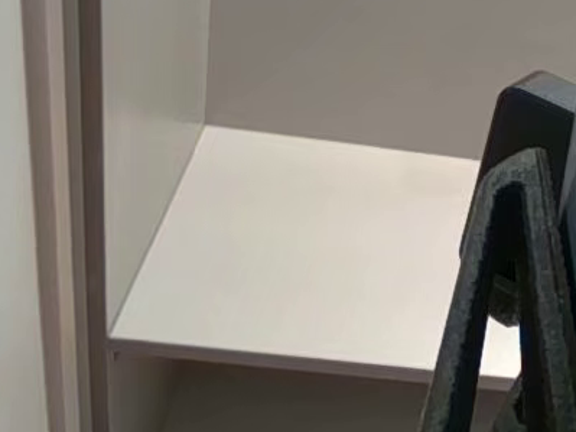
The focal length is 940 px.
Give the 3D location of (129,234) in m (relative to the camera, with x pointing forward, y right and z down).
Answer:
(1.019, -0.158, 0.020)

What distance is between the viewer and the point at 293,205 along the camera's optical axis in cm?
122.1

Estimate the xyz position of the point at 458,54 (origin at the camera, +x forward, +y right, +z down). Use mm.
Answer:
(1271, 235, -222)

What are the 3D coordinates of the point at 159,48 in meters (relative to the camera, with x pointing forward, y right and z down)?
(1.030, -0.129, -0.175)

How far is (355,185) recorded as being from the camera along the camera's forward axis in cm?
127.3

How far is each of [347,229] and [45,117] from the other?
50.2 centimetres

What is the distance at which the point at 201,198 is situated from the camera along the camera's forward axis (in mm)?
1217

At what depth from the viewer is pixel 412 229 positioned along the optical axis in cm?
120.1

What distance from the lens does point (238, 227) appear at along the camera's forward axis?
117.1 centimetres

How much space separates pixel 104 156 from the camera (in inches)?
34.42

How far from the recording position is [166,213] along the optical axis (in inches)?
46.65

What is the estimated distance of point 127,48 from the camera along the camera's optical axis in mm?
893

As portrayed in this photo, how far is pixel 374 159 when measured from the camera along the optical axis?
4.383 feet
